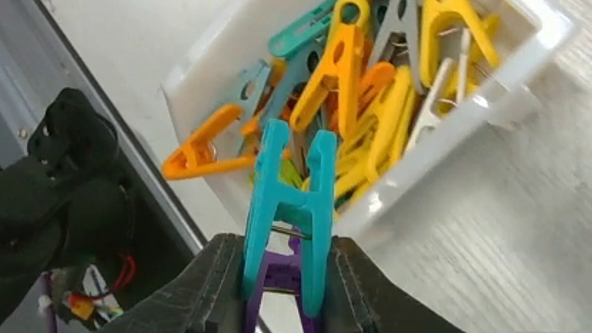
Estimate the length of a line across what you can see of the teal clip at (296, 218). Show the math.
Physical span ≈ 1.9 cm
Edges: (249, 213), (331, 222)
Apparent span = √((331 − 249)² + (222 − 213)²) = 82 px
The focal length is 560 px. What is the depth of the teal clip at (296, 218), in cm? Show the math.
Depth = focal length × physical span / apparent span = 560 × 1.9 / 82 = 13.0 cm
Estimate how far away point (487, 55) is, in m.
0.240
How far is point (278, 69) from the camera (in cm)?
28.9
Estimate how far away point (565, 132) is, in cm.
25.6
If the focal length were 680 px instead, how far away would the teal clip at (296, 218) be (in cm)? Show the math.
Depth = focal length × physical span / apparent span = 680 × 1.9 / 82 = 15.8 cm
